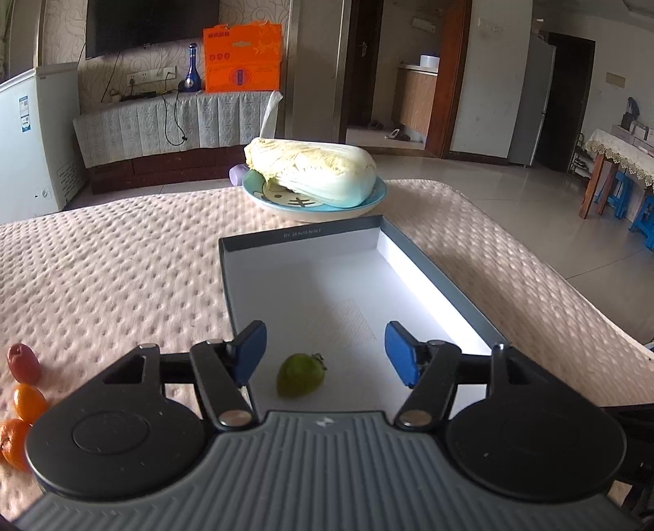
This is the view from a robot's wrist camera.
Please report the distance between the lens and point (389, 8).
2.49m
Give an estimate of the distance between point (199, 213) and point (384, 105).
3.40m
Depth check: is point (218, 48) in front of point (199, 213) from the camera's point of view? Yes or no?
no
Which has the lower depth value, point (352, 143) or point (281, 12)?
point (281, 12)
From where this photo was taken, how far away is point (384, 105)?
3.21m
